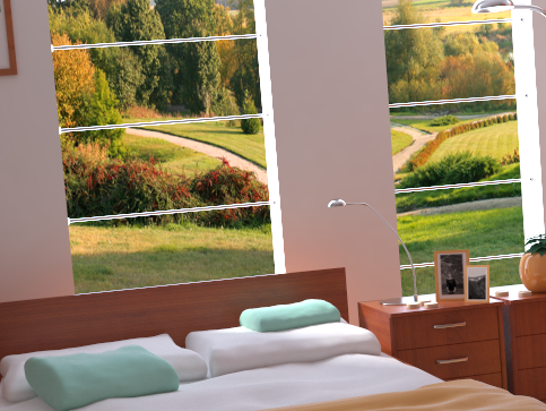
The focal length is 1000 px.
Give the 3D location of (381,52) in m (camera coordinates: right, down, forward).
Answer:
(0.46, -0.65, 4.35)

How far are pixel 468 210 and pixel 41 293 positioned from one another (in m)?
3.22

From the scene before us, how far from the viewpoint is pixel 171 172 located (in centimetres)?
624

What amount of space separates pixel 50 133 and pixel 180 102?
2269 mm

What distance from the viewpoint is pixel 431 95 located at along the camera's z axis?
251 inches

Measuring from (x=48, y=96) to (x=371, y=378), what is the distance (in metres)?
1.79

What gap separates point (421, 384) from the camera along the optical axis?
9.71ft

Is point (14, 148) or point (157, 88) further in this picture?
point (157, 88)

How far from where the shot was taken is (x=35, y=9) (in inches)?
158

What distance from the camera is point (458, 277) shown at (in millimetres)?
3833

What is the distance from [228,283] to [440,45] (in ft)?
9.79

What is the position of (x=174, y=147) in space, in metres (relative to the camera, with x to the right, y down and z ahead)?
(-0.61, -0.36, 6.24)

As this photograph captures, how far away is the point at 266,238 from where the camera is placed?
636cm

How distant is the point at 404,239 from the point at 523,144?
185 centimetres

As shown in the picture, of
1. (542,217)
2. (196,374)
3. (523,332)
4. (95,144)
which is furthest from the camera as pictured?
(95,144)

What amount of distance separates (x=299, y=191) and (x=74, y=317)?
43.4 inches

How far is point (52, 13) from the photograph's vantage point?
602cm

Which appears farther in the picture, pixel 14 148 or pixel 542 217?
pixel 542 217

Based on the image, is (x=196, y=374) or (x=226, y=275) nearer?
(x=196, y=374)

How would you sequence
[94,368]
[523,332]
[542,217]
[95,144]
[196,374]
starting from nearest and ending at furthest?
1. [94,368]
2. [196,374]
3. [523,332]
4. [542,217]
5. [95,144]

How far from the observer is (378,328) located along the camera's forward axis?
3768mm

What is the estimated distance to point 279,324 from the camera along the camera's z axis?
11.9 ft

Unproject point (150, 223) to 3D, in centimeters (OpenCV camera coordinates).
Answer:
(-76, 11, 622)
